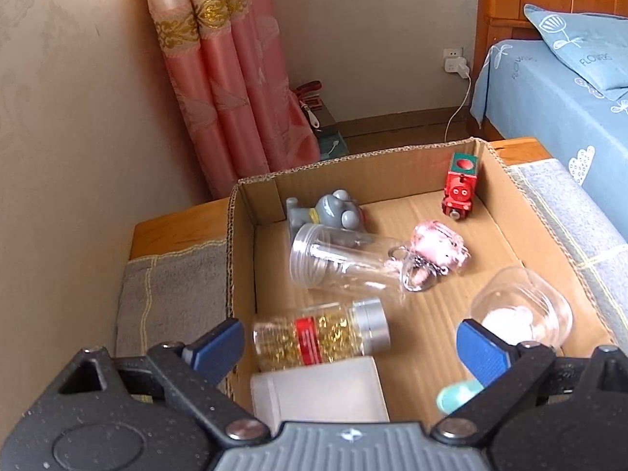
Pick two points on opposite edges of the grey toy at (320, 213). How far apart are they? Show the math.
True size ≈ 6.8 cm
Endpoints: (287, 219), (360, 208)
Apparent size = √((360 − 287)² + (219 − 208)²) = 74 px
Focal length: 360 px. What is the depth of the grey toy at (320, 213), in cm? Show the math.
Distance = focal length × true size / apparent size = 360 × 6.8 / 74 = 33.1 cm
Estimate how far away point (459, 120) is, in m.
1.443
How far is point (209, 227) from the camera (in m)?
0.391
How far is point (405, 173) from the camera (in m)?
0.361
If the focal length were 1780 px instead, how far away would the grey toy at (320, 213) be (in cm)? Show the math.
Distance = focal length × true size / apparent size = 1780 × 6.8 / 74 = 163.6 cm
